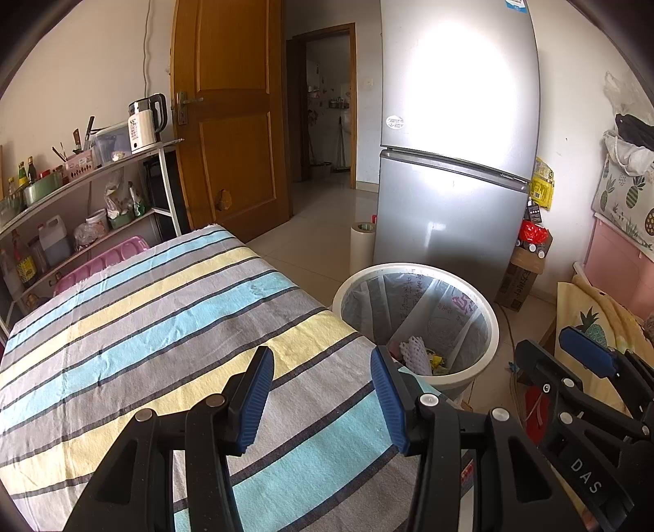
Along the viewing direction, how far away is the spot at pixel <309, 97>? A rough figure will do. approximately 2.61 m
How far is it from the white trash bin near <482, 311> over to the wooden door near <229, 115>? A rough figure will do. approximately 1.43 m
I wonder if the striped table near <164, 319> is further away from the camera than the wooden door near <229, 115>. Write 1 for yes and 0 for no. 0
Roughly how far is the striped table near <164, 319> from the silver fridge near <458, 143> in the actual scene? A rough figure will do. approximately 0.77 m
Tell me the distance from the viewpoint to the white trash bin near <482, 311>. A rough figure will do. approximately 0.33 m
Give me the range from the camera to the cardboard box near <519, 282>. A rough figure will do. approximately 0.89 m
